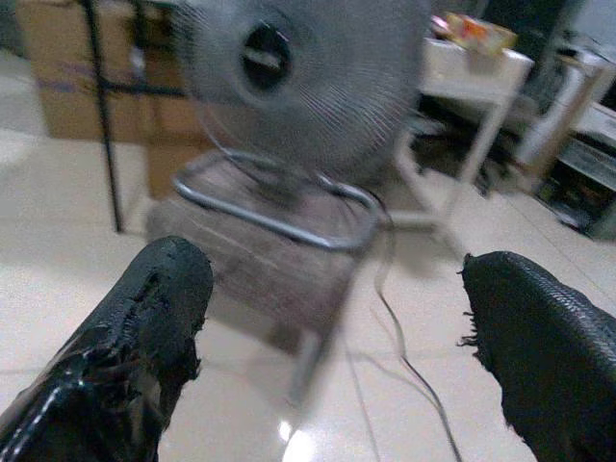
Q1. Checking: how far is point (282,435) from my camera right now (cm)? Number only.
A1. 84.7

Q2. Checking: how far is point (377,365) from my camera right now (cm)? Number only.
A2. 103.3

Q3. Checking: how far is point (283,255) from my camera right now (cm)? Number only.
A3. 68.4

Q4. Checking: how far is point (157,286) from my camera right now (cm)? Number only.
A4. 7.5

Q5. Checking: how far is point (207,30) from my camera right now (cm)? Number only.
A5. 66.1

Q6. Checking: how far is point (245,425) from my camera right now (cm)? Number only.
A6. 85.2

Q7. what depth is point (226,211) at
Use cm. Number only.
A7. 74.2

Q8. how far is it point (282,435) to point (283,255)
Use cm. Number only.
A8. 43.0

